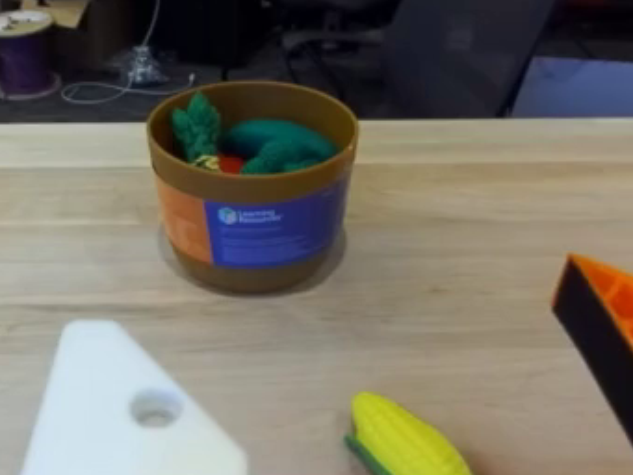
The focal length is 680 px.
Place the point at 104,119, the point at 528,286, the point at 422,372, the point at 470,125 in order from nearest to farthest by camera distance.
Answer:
1. the point at 422,372
2. the point at 528,286
3. the point at 470,125
4. the point at 104,119

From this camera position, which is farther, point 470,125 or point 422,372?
point 470,125

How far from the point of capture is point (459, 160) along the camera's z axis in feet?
2.028

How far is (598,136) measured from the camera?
66.7 cm

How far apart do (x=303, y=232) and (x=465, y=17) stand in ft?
3.520

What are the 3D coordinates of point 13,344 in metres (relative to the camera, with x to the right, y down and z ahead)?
(-0.186, 0.066, 0.398)

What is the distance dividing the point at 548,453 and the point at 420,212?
0.227 meters

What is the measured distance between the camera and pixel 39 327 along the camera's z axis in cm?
41.1

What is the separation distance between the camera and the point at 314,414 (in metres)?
0.372

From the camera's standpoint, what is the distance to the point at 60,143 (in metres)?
0.608

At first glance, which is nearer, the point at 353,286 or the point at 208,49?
the point at 353,286

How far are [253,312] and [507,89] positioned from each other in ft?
3.064

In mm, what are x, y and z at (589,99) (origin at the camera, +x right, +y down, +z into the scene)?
(582, -297, 1535)

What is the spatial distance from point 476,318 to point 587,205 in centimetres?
18.2

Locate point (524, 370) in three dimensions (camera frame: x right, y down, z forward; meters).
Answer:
(0.120, 0.078, 0.410)

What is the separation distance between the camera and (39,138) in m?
0.616

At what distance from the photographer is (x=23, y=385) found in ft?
1.223

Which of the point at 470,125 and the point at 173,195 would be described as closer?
the point at 173,195

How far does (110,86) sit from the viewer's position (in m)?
2.840

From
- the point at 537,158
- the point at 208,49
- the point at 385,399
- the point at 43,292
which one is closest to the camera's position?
the point at 385,399

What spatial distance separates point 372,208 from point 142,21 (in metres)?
2.780

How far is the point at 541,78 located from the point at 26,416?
1.447 m

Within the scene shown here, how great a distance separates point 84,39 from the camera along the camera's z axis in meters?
2.846
